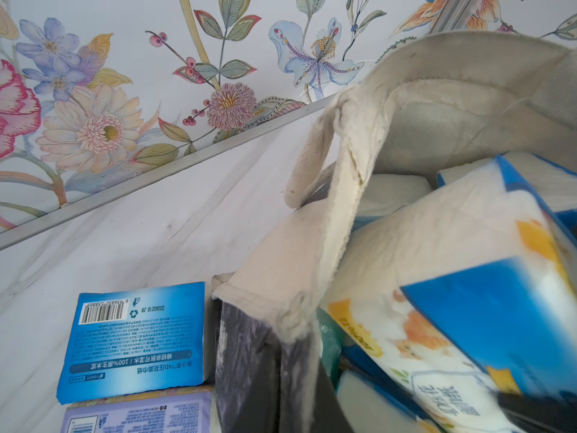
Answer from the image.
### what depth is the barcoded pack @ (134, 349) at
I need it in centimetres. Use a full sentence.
The camera sees the barcoded pack @ (134, 349) at a depth of 24.0 cm.

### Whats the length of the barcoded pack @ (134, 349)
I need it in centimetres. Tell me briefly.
The length of the barcoded pack @ (134, 349) is about 12.9 cm.

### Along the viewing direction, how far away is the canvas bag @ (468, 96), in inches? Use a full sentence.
Along the camera's viewing axis, the canvas bag @ (468, 96) is 6.4 in out.

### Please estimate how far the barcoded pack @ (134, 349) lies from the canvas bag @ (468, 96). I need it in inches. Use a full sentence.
The direct distance between the barcoded pack @ (134, 349) and the canvas bag @ (468, 96) works out to 13.7 in.

